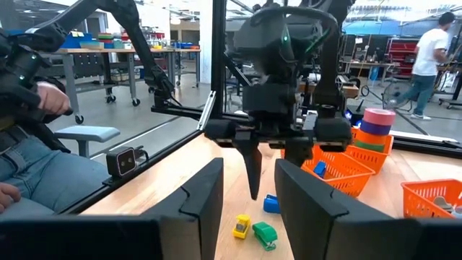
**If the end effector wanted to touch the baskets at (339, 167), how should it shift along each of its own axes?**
right: 21.4 cm, then down: 18.6 cm, then forward: 33.1 cm

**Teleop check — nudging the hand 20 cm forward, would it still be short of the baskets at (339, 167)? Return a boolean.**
true

